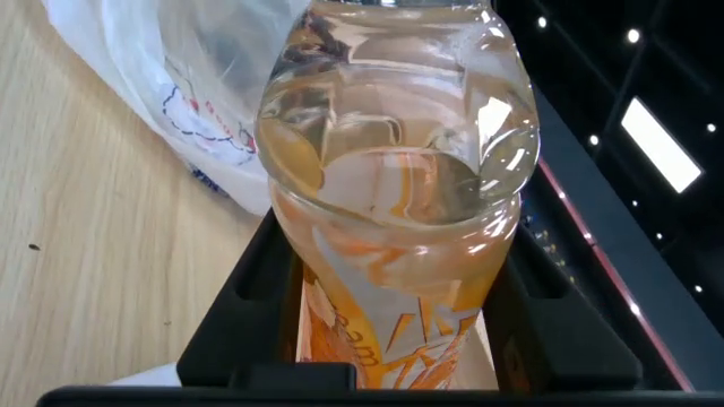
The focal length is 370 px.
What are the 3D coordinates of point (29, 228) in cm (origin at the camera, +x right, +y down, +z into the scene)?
(-16.1, 1.1, 18.1)

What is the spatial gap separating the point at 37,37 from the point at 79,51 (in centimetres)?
2.3

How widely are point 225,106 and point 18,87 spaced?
239 mm

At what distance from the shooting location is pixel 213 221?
0.322 m

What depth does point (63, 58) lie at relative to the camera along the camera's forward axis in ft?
0.803

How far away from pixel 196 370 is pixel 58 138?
22.3 cm

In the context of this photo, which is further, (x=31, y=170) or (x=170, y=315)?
(x=170, y=315)

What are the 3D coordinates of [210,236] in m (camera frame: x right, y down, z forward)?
(-0.122, 0.025, 0.309)

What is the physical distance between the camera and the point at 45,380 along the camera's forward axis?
160mm

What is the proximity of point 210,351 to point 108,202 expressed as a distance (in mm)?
208

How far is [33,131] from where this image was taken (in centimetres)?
20.5

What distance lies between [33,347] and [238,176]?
18.5cm

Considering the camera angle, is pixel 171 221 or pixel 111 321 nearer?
pixel 111 321

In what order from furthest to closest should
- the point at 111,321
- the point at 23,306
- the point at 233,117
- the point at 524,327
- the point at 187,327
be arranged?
the point at 233,117 → the point at 187,327 → the point at 111,321 → the point at 23,306 → the point at 524,327

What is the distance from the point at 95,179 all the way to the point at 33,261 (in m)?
0.069

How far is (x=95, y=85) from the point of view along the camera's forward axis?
10.25 inches

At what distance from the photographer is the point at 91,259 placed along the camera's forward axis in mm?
204

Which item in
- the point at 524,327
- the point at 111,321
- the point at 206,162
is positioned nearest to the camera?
the point at 524,327

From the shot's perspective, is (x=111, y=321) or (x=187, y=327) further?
(x=187, y=327)

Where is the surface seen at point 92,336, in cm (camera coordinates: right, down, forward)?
(-13.4, 6.6, 18.7)

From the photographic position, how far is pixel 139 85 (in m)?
0.286

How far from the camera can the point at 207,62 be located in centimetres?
43.2

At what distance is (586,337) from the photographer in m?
0.071
